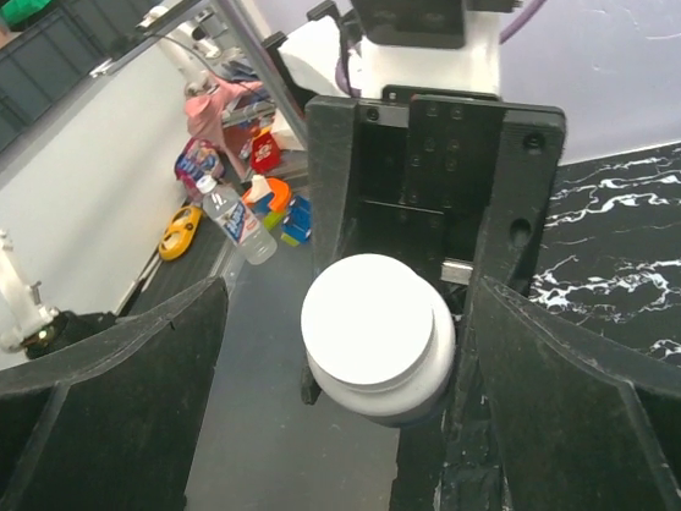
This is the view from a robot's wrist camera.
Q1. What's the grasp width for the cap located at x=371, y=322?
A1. I'd put it at 0.039 m.

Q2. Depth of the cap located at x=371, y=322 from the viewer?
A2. About 0.138 m.

